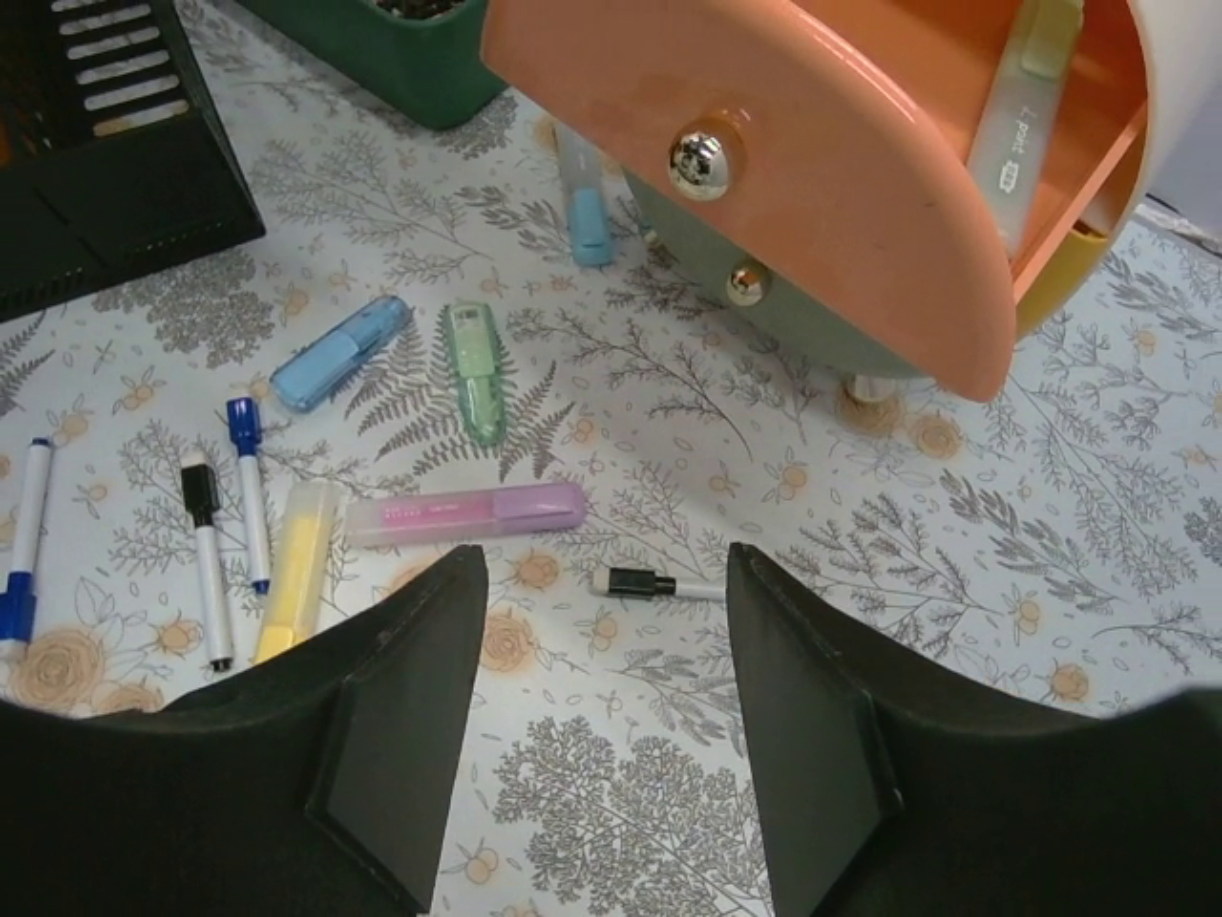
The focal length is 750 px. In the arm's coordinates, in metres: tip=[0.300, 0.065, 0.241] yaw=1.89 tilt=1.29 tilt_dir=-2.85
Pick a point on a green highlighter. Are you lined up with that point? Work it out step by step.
Green highlighter: pixel (472, 342)
Going straight down, the gripper lands at: (576, 702)
Offset right in the image ≈ -0.061 m
Offset up in the image ≈ 0.185 m
Image right, in the arm's axes = (cos(yaw), sin(yaw)) = (cos(1.89), sin(1.89)) = (-0.314, 0.949)
Image up, in the arm's axes = (-sin(yaw), cos(yaw)) = (-0.949, -0.314)
Move = offset right × image right + offset up × image up = -0.061 × (-0.314, 0.949) + 0.185 × (-0.949, -0.314) = (-0.156, -0.116) m
Goal = tip + move = (0.300, 0.065) + (-0.156, -0.116) = (0.144, -0.051) m
Length of the move = √((-0.156)² + (-0.116)²) = 0.194 m
Lined up (within 0.02 m)? 0.194 ≥ 0.02, so no
